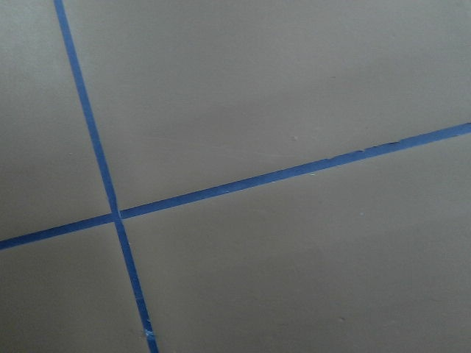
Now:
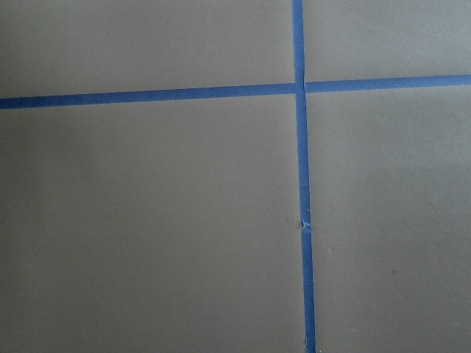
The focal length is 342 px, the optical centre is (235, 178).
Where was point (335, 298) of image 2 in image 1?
out of view
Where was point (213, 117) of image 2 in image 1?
[53, 254]
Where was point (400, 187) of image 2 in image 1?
[224, 287]
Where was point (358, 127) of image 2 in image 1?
[174, 241]
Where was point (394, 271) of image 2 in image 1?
out of view
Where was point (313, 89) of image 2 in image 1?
[128, 215]
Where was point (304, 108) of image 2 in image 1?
[124, 233]
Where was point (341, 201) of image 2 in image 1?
[174, 308]
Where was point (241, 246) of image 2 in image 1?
out of view
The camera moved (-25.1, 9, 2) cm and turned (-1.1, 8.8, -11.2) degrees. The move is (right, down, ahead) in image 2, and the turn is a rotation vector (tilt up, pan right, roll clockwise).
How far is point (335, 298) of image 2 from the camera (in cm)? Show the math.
In image 1: out of view, so can't triangulate
Depth by eye ≈ 34.4 cm
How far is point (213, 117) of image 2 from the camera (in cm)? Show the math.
In image 1: (53, 254)
Lens distortion: small
Corrected for the turn = (53, 254) rotated by (1.1, -8.8, 11.2) degrees = (-32, 209)
Shift in x = -32 − 213 = -245 px
Pixels from centre = -32 − 235 = -267 px
Depth = (focal length × move right − pixels from centre × move ahead) ÷ shift = (342 × (-25.1) − (-267) × 2) ÷ (-245) = (-8584.2 − (-534)) ÷ (-245) = -8050.2 ÷ (-245) = 32.9 cm
